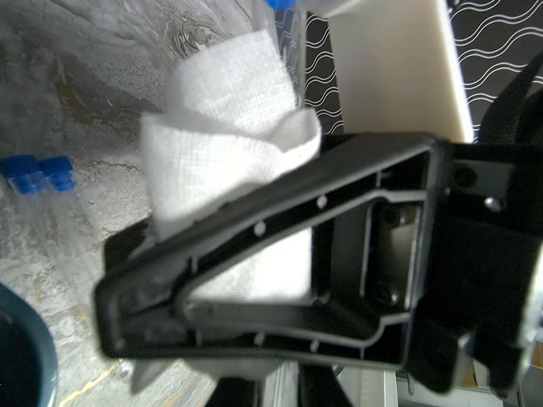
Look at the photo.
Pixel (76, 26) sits 184 millimetres from the camera.
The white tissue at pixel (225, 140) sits 56 millimetres from the camera.
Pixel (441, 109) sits 84 millimetres from the camera.
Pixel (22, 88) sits 153 millimetres from the camera.
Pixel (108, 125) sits 194 millimetres from the camera.
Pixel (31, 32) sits 160 millimetres from the camera.
